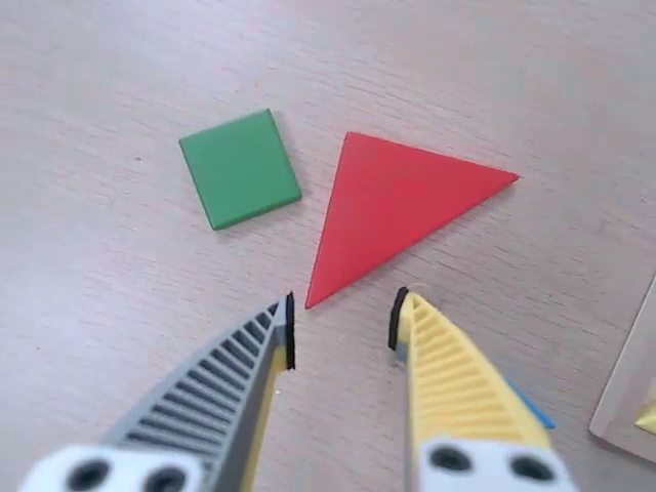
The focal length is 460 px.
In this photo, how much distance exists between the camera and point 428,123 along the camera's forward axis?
18.4cm

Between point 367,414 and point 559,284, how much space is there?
0.301 feet

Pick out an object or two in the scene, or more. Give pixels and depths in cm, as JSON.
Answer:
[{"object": "red triangle", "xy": [395, 210], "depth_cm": 17.9}]

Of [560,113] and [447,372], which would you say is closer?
[447,372]

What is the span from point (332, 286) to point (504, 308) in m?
0.069

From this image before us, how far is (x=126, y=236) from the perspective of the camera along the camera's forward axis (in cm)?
17.7

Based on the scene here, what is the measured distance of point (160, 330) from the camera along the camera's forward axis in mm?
177

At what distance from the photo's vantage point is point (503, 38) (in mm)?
185

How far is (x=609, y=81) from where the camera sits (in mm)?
187

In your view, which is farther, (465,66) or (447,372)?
(465,66)

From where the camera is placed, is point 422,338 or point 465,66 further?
point 465,66

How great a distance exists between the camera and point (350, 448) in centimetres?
18.3

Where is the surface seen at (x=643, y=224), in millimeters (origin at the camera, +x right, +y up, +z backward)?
(131, 6, -188)

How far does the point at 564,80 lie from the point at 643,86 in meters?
0.034

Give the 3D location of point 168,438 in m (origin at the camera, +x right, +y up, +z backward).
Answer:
(-0.025, -0.033, -0.079)

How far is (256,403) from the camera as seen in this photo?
9.6 centimetres

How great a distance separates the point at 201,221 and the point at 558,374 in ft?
0.503

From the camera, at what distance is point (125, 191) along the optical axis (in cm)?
17.8
